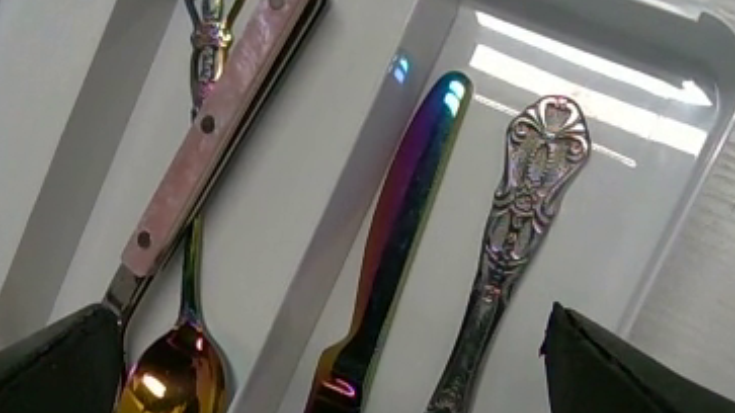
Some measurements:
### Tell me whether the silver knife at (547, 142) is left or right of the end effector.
right

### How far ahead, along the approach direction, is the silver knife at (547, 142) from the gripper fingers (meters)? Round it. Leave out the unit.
0.10

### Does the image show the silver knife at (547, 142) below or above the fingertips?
above

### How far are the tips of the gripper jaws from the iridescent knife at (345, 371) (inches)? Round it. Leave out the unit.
5

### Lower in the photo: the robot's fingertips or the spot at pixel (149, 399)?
the spot at pixel (149, 399)

